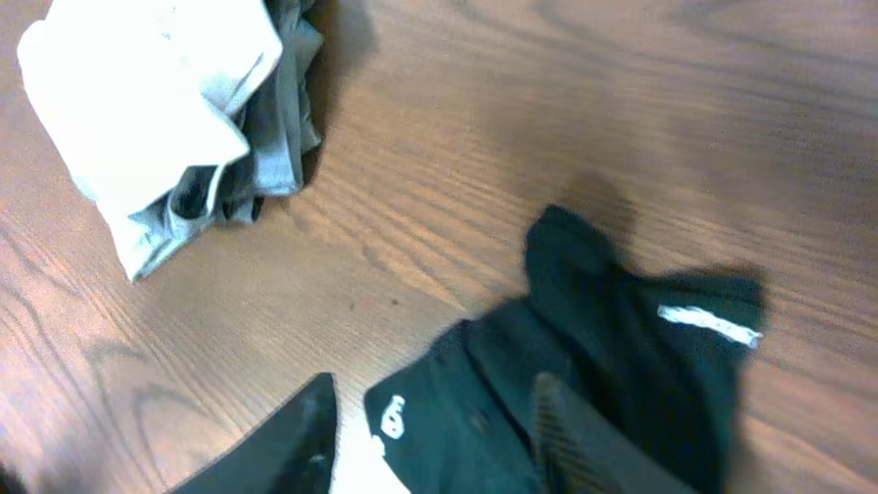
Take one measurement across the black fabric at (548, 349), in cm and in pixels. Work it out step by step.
Actual span ≈ 17.4 cm
Edges: (431, 349), (748, 349)
Apparent span = 748 − 431 = 317 px
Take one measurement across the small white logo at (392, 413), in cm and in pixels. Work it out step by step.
Actual span ≈ 2.3 cm
Edges: (392, 397), (392, 438)
Apparent span = 438 − 397 = 41 px
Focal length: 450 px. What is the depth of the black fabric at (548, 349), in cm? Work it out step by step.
Depth = focal length × actual span ÷ apparent span = 450 × 17.4 ÷ 317 = 24.7 cm
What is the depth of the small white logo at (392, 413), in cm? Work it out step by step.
Depth = focal length × actual span ÷ apparent span = 450 × 2.3 ÷ 41 = 25.2 cm
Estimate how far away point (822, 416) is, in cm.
22.4
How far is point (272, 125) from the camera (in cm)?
37.4
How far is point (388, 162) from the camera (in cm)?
37.0
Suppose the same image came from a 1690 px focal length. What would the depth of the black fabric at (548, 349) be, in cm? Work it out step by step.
Depth = focal length × actual span ÷ apparent span = 1690 × 17.4 ÷ 317 = 92.8 cm
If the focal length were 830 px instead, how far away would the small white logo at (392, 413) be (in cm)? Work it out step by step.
Depth = focal length × actual span ÷ apparent span = 830 × 2.3 ÷ 41 = 46.6 cm
